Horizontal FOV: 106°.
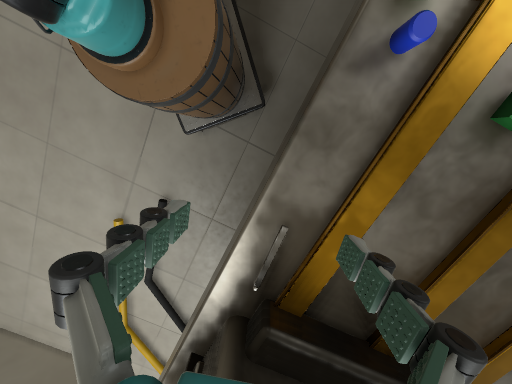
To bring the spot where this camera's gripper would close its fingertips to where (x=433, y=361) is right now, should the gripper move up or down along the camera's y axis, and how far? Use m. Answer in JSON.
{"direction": "down", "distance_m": 0.025}

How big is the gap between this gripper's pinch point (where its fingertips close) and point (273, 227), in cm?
30.5

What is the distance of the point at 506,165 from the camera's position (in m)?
0.380

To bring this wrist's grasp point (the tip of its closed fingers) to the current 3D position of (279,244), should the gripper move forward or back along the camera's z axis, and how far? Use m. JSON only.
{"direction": "forward", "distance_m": 0.299}

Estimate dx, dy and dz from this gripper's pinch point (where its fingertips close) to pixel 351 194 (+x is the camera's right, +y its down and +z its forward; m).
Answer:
(0.182, -0.025, 0.235)

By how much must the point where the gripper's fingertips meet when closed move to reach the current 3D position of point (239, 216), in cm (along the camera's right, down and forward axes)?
(-12.4, 14.5, 122.6)

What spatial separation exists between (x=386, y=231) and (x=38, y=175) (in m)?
2.051

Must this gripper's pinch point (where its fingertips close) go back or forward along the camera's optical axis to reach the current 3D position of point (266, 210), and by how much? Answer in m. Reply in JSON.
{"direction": "forward", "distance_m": 0.287}

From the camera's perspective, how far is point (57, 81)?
116.8cm

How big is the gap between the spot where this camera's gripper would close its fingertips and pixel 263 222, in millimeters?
299

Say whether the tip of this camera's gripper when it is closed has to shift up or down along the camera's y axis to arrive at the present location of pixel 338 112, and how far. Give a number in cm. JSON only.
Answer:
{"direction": "up", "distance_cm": 18.0}

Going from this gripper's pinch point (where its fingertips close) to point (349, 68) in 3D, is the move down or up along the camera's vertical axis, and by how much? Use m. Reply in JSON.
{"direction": "up", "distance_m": 0.250}

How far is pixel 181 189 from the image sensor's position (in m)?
1.335

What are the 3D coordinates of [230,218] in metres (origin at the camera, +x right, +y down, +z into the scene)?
(-0.182, 0.189, 1.381)

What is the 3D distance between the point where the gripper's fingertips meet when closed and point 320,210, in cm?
31.2

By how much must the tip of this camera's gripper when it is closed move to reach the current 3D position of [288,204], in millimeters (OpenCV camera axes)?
(65, -2, 280)

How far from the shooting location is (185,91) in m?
0.480

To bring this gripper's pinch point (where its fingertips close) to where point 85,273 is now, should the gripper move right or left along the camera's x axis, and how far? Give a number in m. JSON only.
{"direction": "left", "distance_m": 0.066}

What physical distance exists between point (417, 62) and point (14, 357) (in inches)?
129.21

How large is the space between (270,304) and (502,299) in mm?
566
